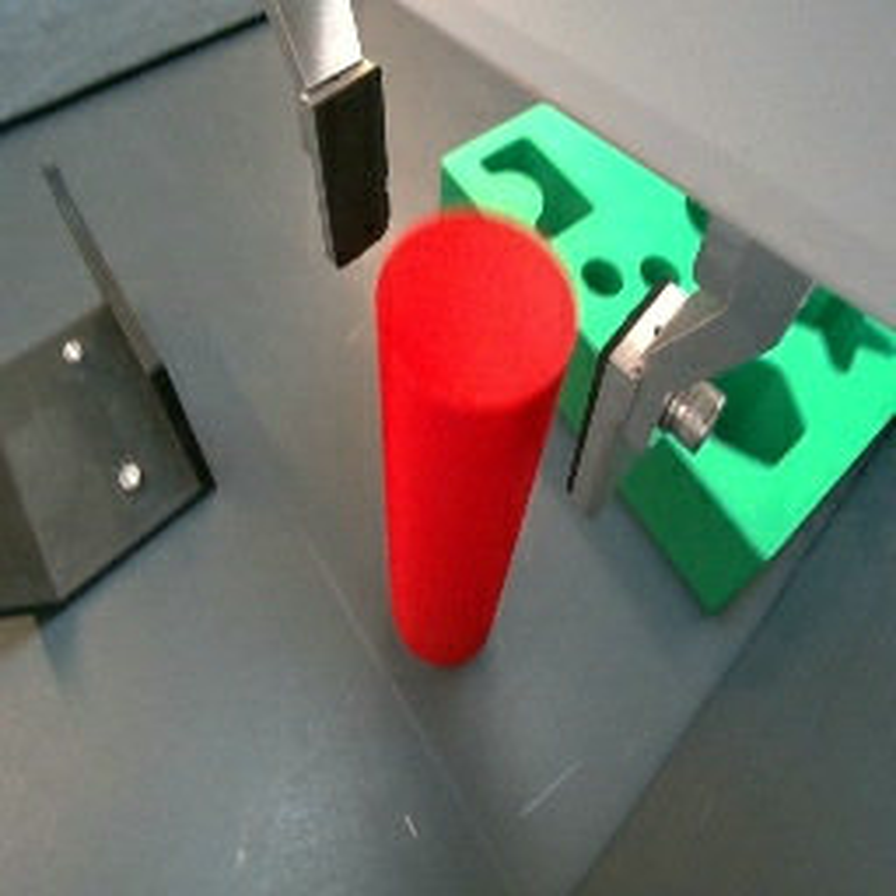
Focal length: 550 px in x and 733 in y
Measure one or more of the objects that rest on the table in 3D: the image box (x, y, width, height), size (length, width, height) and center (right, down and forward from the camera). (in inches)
red cylinder: [378, 214, 200, 451], [1.8, 1.8, 6.0], [0.1, 0.6, 7.7] in

